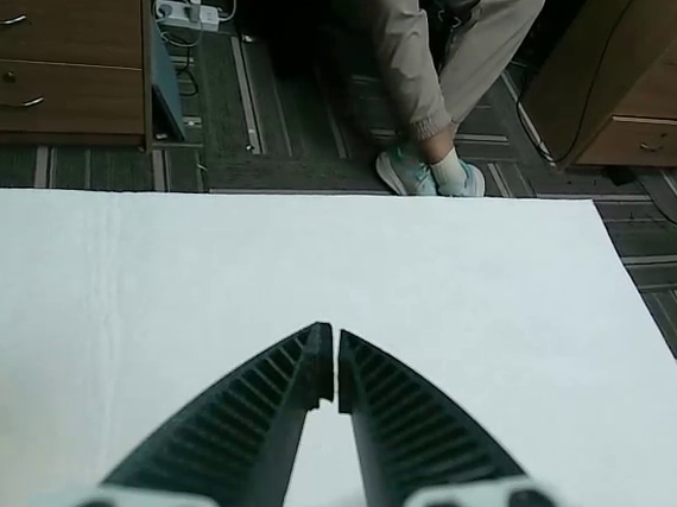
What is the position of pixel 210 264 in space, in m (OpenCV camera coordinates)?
(-0.079, 0.007, 0.337)

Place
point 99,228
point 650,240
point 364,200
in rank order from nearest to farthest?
1. point 99,228
2. point 364,200
3. point 650,240

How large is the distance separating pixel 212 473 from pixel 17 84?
1.260 m

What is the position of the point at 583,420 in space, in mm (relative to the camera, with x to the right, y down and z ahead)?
(157, 108, 337)

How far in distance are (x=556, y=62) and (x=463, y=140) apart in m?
0.339

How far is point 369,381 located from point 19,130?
133.2 centimetres

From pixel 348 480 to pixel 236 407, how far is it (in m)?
0.202

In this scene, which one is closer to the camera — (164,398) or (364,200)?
(164,398)

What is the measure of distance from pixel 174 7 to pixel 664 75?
134.2 centimetres

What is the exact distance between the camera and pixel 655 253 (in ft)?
4.679

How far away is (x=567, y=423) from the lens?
33.3 centimetres

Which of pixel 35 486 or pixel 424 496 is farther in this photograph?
pixel 35 486

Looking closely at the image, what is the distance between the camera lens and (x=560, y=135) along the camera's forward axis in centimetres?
155.1

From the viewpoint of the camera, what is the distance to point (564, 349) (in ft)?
1.197

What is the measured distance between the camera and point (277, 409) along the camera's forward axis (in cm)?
10.4

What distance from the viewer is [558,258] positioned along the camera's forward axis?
414mm

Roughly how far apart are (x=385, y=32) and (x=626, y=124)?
28.24 inches

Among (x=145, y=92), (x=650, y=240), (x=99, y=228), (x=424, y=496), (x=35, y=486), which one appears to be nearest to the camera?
(x=424, y=496)

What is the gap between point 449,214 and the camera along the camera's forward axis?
1.353 feet

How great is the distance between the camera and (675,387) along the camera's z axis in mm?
370

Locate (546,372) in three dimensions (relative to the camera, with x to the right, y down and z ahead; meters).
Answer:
(0.139, 0.079, 0.351)

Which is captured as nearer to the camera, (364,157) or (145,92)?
(145,92)

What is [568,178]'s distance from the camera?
60.76 inches
